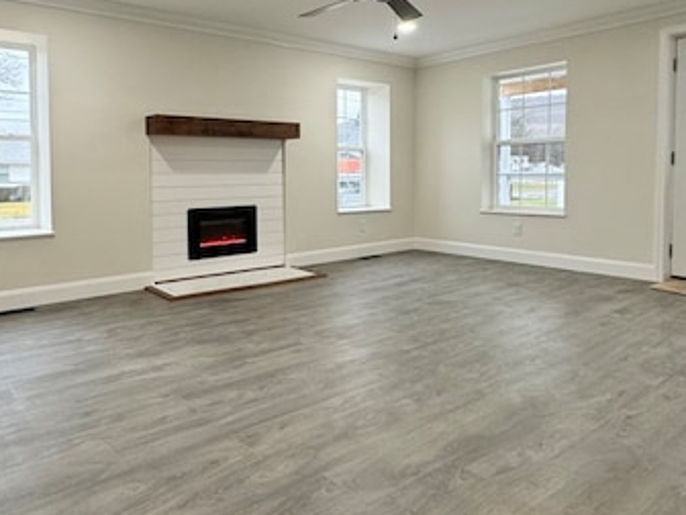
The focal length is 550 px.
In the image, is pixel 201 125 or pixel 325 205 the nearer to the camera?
pixel 201 125

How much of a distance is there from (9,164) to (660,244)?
572 cm

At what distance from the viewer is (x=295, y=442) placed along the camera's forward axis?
224cm

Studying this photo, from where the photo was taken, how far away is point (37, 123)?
13.1 ft

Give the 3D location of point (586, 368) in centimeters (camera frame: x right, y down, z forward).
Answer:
(125, 57, 324)

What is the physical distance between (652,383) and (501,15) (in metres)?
3.56

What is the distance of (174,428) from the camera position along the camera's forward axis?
2.29 meters

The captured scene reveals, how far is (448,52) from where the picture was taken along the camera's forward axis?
660 centimetres

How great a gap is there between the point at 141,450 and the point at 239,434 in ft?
1.30

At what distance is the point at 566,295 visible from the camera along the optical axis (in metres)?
4.96

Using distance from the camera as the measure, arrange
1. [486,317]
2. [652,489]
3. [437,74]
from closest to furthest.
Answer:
[652,489]
[486,317]
[437,74]

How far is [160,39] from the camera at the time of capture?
15.0 ft

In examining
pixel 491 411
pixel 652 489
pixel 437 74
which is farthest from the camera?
pixel 437 74

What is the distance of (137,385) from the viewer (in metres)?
2.70

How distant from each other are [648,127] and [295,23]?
3375mm

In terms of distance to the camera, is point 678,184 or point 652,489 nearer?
point 652,489

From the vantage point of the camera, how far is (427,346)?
3519 mm

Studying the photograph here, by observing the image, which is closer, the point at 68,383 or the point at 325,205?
the point at 68,383

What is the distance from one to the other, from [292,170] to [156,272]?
189cm

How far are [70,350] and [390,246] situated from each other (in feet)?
14.9

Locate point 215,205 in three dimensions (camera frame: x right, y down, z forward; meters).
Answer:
(-1.28, -0.52, 5.20)

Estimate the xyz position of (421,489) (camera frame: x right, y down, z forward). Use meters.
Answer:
(0.24, 0.77, 2.01)

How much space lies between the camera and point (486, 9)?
4.95 meters
